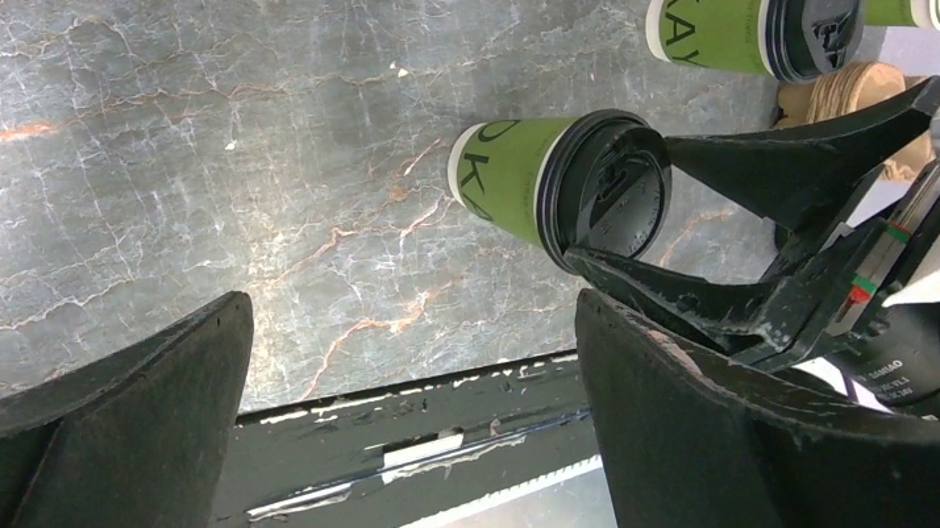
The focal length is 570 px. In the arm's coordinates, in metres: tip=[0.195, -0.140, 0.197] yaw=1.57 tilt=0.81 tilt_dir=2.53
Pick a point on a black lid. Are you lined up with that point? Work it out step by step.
Black lid: pixel (814, 15)
Going straight down, the gripper lands at: (232, 195)
Error right in the picture ≈ 0.328 m
Error up in the picture ≈ 0.098 m
Picture right, in the arm's axes = (cos(yaw), sin(yaw)) = (cos(1.57), sin(1.57)) = (0.001, 1.000)
Picture up, in the arm's axes = (-sin(yaw), cos(yaw)) = (-1.000, 0.001)
Move = error right × picture right + error up × picture up = 0.328 × (0.001, 1.000) + 0.098 × (-1.000, 0.001) = (-0.098, 0.328) m
New position = tip + move = (0.195, -0.140) + (-0.098, 0.328) = (0.097, 0.188) m
Length of the move = √((-0.098)² + 0.328²) = 0.342 m
Lined up (within 0.02 m)? 0.342 ≥ 0.02, so no
